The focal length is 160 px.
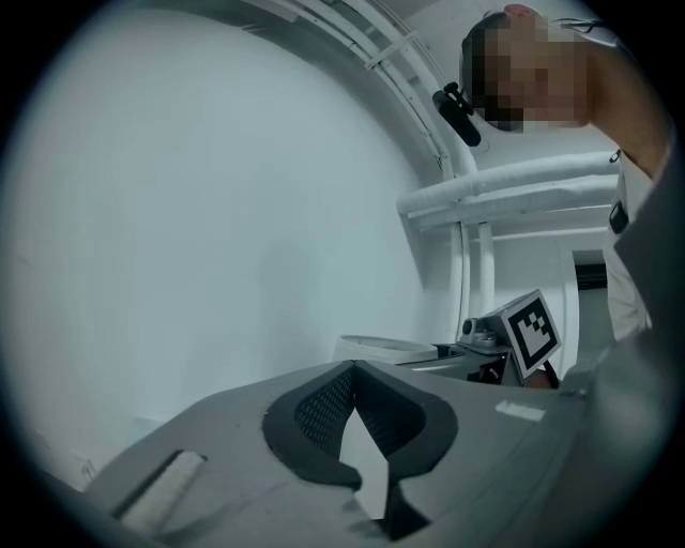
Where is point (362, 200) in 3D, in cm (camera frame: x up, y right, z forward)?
(38.3, 9.6, 78.8)

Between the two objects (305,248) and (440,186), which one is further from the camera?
(440,186)

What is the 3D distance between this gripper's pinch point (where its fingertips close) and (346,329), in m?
0.595

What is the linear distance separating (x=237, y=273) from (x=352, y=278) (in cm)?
45.9

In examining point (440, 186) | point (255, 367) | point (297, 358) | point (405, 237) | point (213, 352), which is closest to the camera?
point (213, 352)

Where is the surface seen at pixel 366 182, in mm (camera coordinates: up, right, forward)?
(515, 127, 823)

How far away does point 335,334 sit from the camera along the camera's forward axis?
0.639m

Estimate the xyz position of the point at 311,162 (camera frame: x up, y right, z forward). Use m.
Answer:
(0.483, -0.136, 0.603)

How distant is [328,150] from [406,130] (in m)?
1.386

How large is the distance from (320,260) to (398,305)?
1.958 feet

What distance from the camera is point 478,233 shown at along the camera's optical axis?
2.766 feet

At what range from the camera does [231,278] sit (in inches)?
16.31

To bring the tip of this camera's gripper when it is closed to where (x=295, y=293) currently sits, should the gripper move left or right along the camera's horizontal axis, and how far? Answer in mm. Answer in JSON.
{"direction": "left", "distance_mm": 174}

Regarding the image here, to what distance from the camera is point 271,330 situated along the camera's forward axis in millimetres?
480

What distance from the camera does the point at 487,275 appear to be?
0.734 meters

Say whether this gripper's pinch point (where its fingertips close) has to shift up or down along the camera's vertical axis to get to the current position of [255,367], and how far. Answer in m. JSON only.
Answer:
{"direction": "down", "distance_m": 0.243}

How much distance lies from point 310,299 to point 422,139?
2020 mm

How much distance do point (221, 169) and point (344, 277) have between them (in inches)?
23.69

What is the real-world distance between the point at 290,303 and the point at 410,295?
82.6 centimetres

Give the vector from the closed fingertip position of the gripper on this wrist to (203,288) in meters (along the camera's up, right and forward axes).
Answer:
(0.015, -0.393, 0.252)

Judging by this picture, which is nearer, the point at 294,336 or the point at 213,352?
the point at 213,352

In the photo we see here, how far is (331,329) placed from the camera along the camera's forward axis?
0.629 m

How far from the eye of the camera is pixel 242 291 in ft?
1.418

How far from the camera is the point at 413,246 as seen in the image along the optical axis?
1.124 metres

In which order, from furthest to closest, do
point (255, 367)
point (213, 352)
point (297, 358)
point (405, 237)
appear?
point (405, 237), point (297, 358), point (255, 367), point (213, 352)

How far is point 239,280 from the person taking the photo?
1.403 feet
